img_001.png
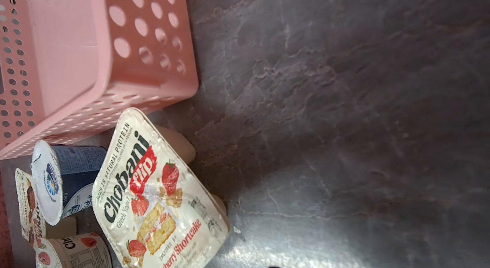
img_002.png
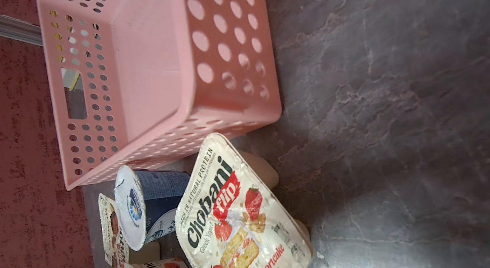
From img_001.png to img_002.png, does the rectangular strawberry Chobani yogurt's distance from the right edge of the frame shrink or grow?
shrink
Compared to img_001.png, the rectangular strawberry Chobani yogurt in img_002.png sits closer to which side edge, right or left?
right
